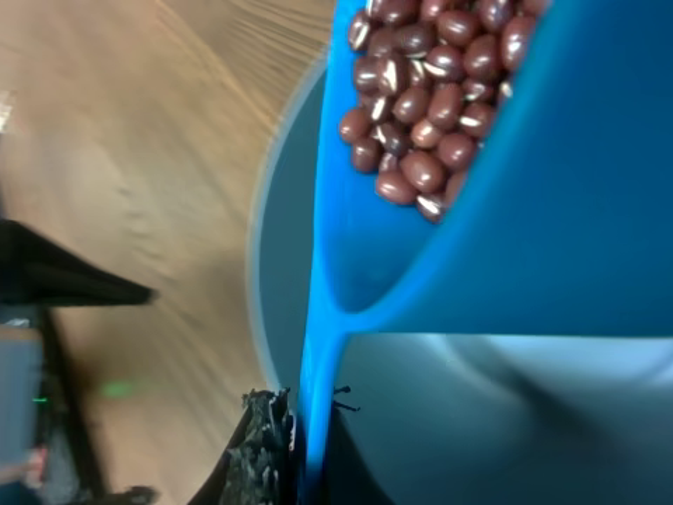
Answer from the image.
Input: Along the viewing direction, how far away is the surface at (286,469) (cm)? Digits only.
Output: 6.4
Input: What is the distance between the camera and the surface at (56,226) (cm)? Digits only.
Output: 54.0
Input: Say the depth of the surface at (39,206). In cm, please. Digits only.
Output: 58.3
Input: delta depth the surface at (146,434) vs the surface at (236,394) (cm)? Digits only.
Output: 6.4
